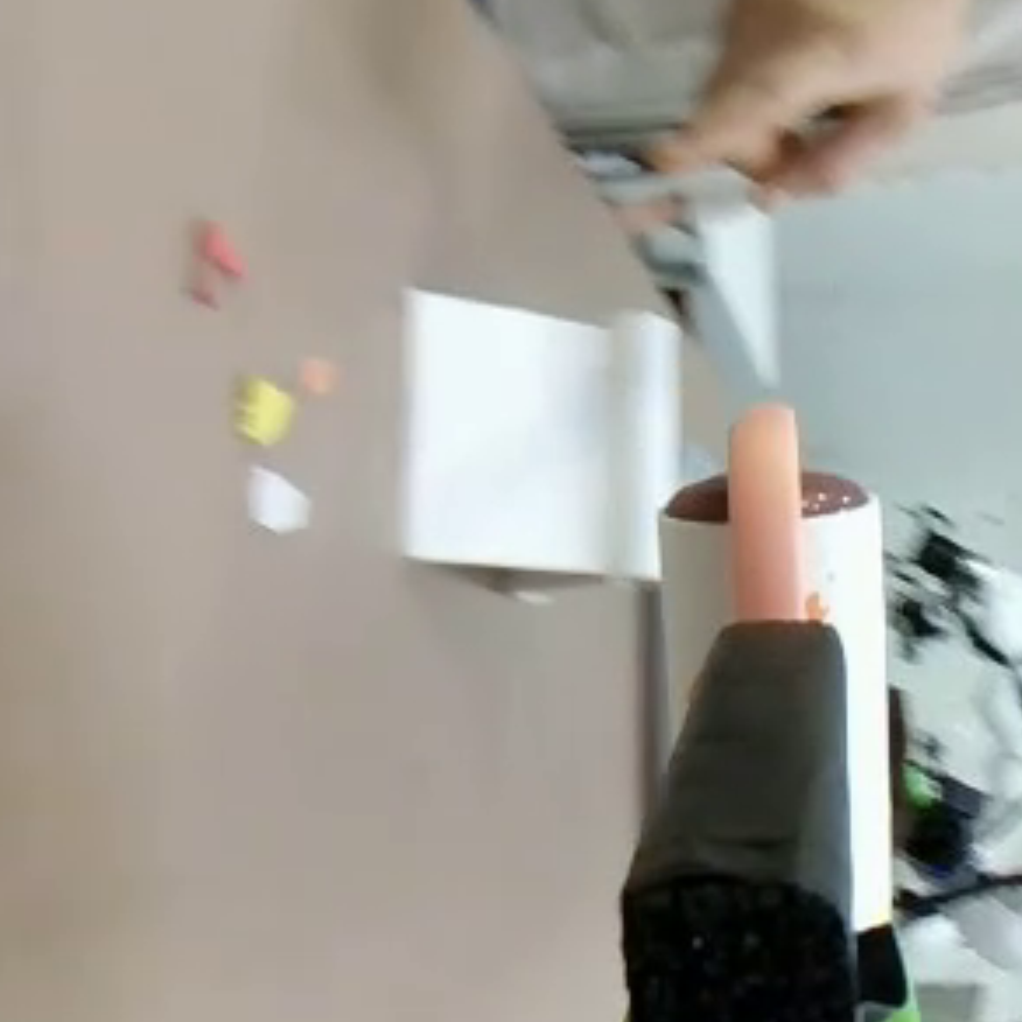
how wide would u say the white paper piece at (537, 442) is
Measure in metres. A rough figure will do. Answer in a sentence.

I'd say 0.11 m.

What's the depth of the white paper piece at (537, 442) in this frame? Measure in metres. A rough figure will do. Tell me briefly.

Roughly 0.49 m from the viewpoint.

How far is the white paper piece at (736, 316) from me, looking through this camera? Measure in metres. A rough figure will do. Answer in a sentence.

Its depth is about 1.50 m.

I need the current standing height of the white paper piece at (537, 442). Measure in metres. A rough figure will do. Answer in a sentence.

It stands 0.09 m high.

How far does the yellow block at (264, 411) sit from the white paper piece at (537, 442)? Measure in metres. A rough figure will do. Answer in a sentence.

I'd say 0.15 m.

